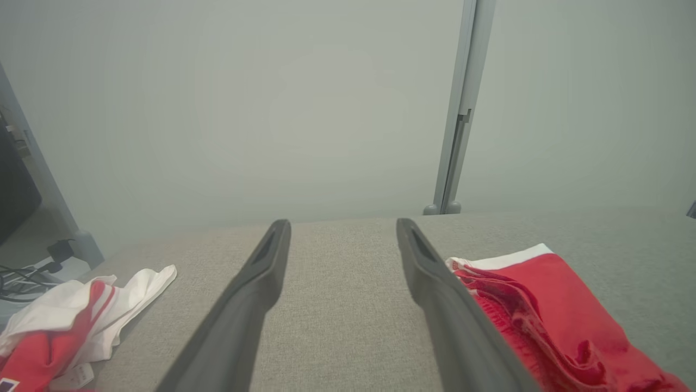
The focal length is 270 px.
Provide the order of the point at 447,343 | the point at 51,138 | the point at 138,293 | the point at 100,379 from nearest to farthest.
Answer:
the point at 447,343, the point at 100,379, the point at 138,293, the point at 51,138

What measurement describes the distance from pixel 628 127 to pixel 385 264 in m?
0.905

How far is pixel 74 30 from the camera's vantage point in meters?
0.484

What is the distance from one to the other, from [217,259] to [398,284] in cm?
24.6

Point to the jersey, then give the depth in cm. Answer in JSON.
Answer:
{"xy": [71, 321], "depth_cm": 19.8}

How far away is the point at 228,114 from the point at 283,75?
0.152 metres

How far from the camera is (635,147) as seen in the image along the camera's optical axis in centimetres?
75.9

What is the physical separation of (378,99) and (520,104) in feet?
1.235

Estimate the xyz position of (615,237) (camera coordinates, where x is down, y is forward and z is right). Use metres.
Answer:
(0.046, 0.394, 0.413)

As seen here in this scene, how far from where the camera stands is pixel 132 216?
26.82 inches

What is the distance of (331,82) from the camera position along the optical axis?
0.598 meters

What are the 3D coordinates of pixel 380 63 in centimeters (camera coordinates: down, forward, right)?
(-32.2, 59.3, 7.3)

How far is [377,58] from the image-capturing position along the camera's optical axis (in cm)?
58.7

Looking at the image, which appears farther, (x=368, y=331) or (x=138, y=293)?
(x=138, y=293)

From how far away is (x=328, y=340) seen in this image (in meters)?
0.247

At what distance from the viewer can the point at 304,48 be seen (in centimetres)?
56.1

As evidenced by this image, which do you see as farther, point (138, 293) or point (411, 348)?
point (138, 293)

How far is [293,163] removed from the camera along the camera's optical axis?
0.671 meters
